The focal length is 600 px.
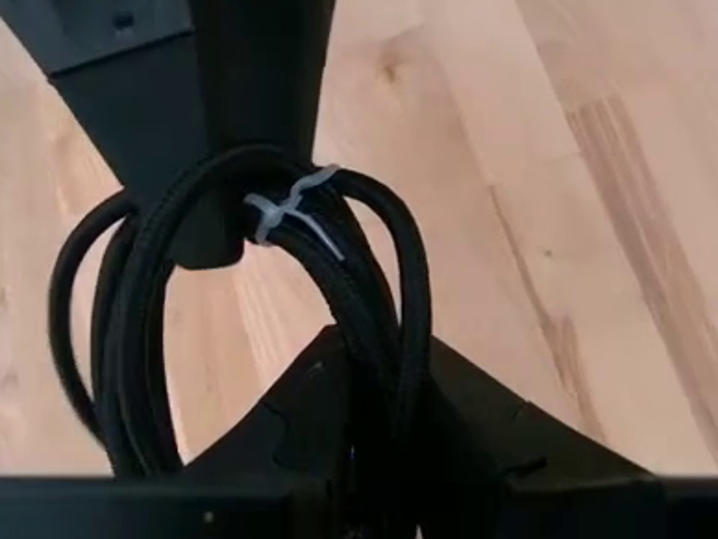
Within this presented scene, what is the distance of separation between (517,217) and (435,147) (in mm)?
54

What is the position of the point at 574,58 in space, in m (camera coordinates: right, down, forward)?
(0.107, -0.105, 0.303)

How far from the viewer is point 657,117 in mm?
291

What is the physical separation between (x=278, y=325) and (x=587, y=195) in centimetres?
16.4

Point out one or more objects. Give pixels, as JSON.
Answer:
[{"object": "white zip tie", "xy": [287, 208]}]

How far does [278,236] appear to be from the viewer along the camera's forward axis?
0.10 meters

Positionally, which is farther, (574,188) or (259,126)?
(574,188)

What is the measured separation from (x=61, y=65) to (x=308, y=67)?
0.04 m

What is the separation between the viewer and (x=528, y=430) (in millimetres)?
69

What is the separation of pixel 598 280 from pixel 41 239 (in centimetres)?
30.5

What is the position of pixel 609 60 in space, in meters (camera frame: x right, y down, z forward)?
(0.122, -0.103, 0.300)

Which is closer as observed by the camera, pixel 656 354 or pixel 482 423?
pixel 482 423

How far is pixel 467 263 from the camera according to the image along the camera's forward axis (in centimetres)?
29.6

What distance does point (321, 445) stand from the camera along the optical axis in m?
0.06

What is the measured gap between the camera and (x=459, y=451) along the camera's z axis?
0.07 metres

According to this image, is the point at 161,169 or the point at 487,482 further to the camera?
the point at 161,169

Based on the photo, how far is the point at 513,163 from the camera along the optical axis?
300mm

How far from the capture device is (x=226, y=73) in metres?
0.09
